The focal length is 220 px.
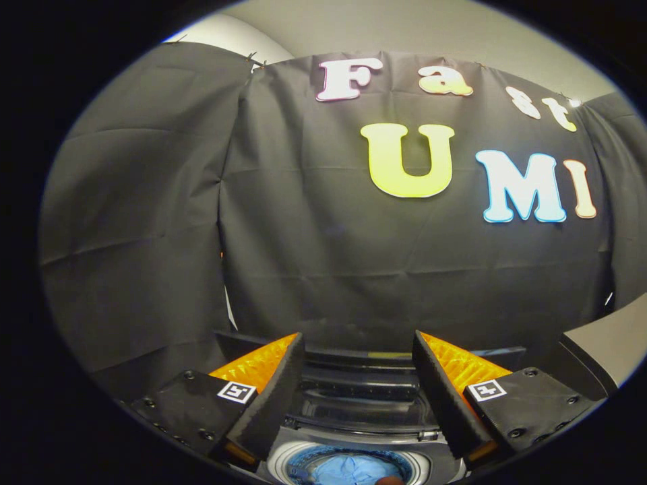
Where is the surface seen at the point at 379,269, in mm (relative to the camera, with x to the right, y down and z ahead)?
(174, 97, 678)

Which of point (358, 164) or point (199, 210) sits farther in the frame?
point (358, 164)

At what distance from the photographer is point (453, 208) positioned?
629 millimetres

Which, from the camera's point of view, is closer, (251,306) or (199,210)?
(199,210)

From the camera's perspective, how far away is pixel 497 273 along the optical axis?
572mm

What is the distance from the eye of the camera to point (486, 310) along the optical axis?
585 mm

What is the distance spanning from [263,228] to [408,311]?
57.0 centimetres

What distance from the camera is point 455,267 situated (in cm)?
62.4

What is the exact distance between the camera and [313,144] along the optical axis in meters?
0.70

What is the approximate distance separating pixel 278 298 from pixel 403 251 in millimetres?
443

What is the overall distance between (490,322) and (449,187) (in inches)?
23.06

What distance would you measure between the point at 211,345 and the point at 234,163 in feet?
2.30

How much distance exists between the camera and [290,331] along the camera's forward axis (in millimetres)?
707

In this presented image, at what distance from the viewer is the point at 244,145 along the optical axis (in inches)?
27.22

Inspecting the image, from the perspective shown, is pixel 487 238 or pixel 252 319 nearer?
pixel 487 238

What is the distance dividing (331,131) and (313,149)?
0.11 metres

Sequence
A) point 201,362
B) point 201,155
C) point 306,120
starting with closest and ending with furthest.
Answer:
point 201,362
point 201,155
point 306,120

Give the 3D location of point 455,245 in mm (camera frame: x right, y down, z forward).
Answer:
(423, 8, 625)

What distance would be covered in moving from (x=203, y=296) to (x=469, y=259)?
2.857 ft

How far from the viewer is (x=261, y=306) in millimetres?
695

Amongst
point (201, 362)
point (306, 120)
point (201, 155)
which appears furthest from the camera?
point (306, 120)

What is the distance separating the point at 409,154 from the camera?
65.9cm

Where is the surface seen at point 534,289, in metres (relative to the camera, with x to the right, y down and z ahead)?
(0.751, 0.195, 0.509)
